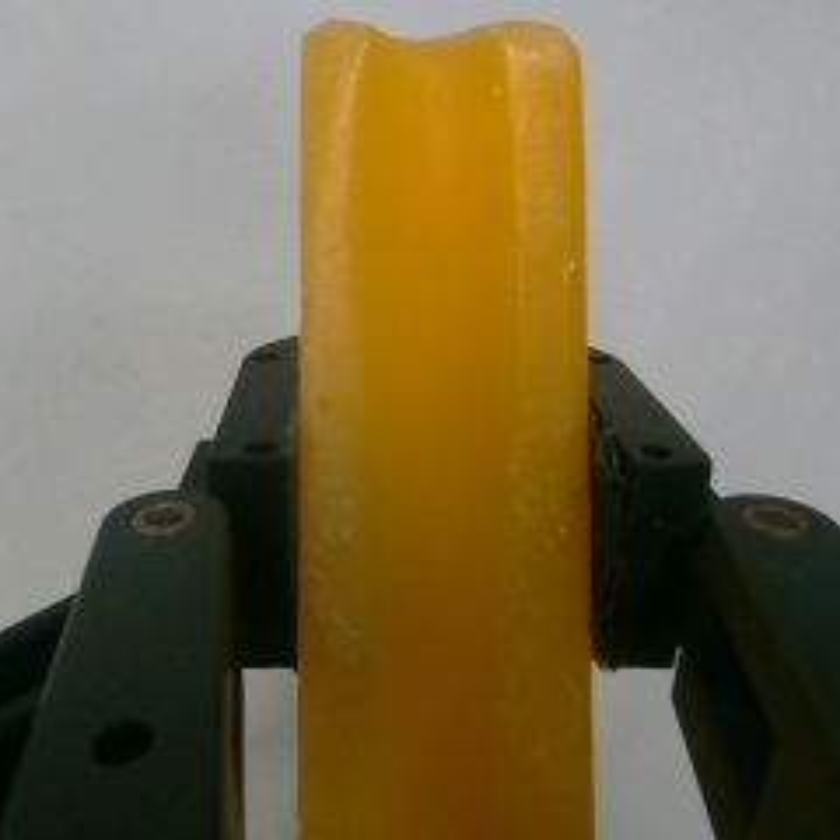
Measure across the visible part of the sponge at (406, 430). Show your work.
Real span ≈ 3.2 cm
Endpoints: (299, 430), (586, 430)
Apparent span = 586 - 299 = 287 px
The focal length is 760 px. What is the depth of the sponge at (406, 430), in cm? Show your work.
Depth = focal length * real span / apparent span = 760 * 3.2 / 287 = 8.5 cm
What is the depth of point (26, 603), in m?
0.173
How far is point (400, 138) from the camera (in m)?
0.086
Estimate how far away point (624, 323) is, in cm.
19.8
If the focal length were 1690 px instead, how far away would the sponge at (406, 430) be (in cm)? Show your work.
Depth = focal length * real span / apparent span = 1690 * 3.2 / 287 = 18.8 cm
